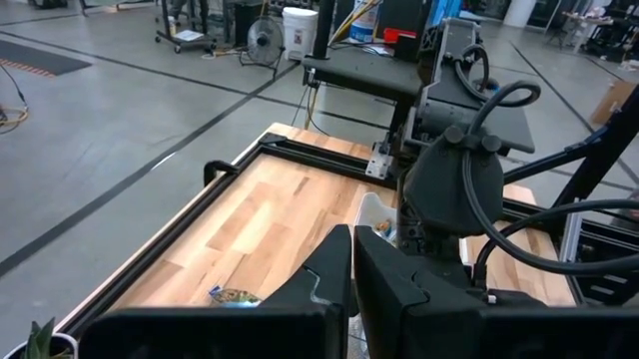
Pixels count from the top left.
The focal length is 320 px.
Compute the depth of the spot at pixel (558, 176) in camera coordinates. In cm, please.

Close to 252.9 cm.

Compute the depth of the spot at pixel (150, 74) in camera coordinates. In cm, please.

Close to 335.6 cm.

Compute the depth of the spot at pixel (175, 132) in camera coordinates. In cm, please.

Close to 251.3 cm.

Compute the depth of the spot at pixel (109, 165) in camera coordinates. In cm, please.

Close to 209.7 cm.

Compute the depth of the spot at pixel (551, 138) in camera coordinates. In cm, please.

Close to 303.8 cm.

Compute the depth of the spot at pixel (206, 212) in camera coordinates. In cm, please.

Close to 65.1 cm.

